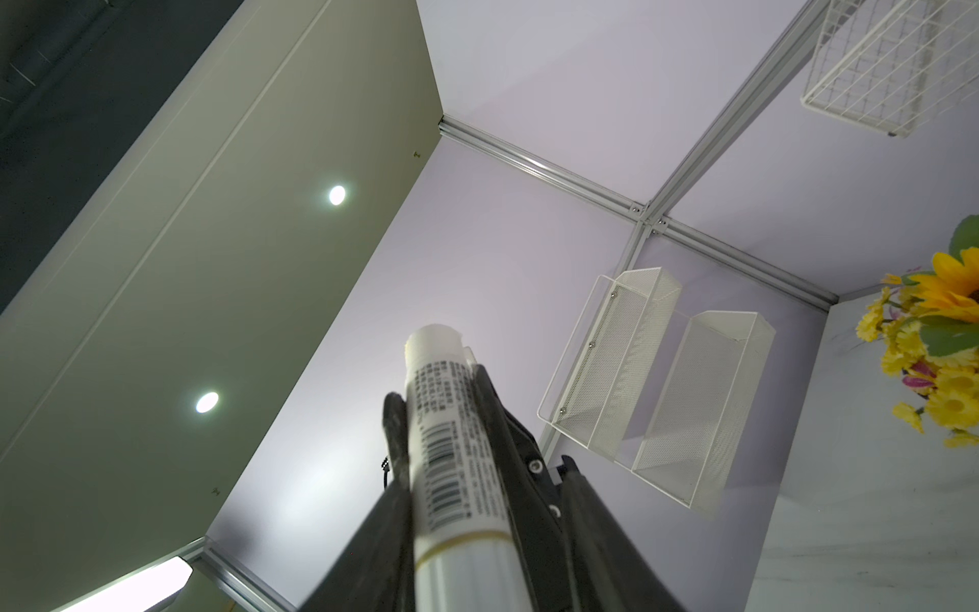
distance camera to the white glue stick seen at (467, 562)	0.073 metres
